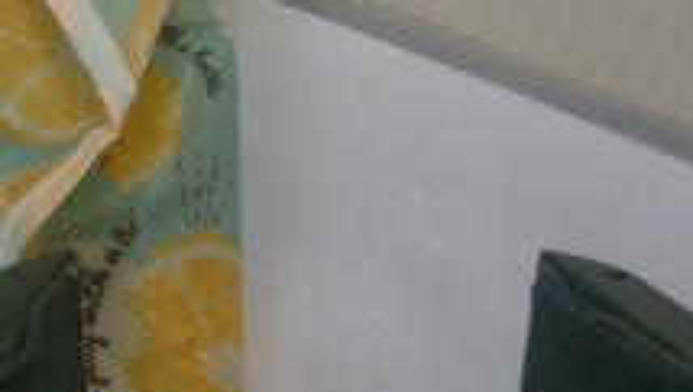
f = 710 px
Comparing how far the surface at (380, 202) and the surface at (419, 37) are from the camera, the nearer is the surface at (380, 202).
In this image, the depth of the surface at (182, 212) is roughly 5.5 inches.
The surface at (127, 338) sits 5.0 inches from the camera.
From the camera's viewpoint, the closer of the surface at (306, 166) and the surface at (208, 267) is the surface at (208, 267).
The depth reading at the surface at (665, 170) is 8.3 inches.
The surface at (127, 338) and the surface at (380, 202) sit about 3.2 inches from each other.
